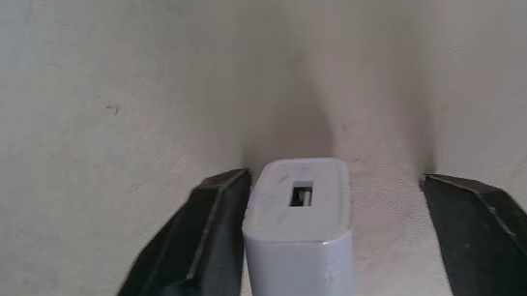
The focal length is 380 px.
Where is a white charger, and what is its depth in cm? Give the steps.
Location: (297, 233)
Edge pixels: (247, 266), (352, 261)
Size in the image = sqrt((352 - 247)**2 + (266 - 261)**2) = 105 px
Real size ~ 2.2 cm
Distance from the camera = focal length * real size / size in the image = 380 * 2.2 / 105 = 8.0 cm
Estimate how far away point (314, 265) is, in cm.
7.6
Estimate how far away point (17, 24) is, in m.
0.10
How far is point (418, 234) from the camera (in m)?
0.11
